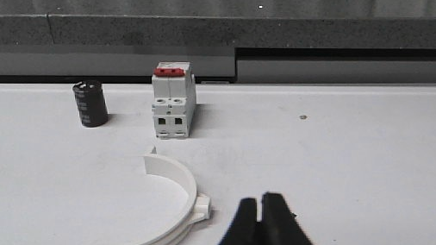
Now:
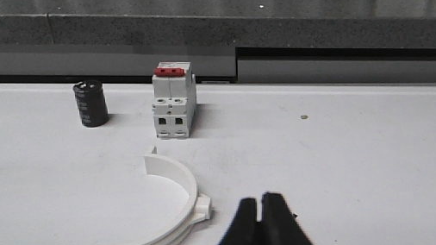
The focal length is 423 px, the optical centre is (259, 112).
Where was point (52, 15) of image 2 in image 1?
[52, 15]
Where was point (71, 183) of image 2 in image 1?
[71, 183]
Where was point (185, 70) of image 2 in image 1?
[185, 70]
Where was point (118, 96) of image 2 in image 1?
[118, 96]
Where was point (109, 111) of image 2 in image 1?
[109, 111]
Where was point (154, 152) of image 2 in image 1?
[154, 152]
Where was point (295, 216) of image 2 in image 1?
[295, 216]
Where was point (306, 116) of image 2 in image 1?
[305, 117]
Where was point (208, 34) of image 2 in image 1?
[208, 34]
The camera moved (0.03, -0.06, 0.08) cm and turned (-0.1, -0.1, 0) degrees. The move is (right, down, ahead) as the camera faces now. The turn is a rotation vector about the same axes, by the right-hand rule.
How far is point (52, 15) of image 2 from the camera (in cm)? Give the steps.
Same point in image 1: (52, 15)
Lens distortion: small
Without the rotation = (52, 15) rotated by (0.1, 0.1, 0) degrees = (53, 14)
Disparity in x = 53 - 52 = 1 px, too small to triangulate
Depth ≈ 52.3 cm
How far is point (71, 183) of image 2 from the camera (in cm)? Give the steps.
Same point in image 1: (71, 183)
Lens distortion: small
Without the rotation = (71, 183) rotated by (0.1, 0.1, 0) degrees = (72, 182)
Disparity in x = 72 - 71 = 1 px, too small to triangulate
Depth ≈ 40.1 cm
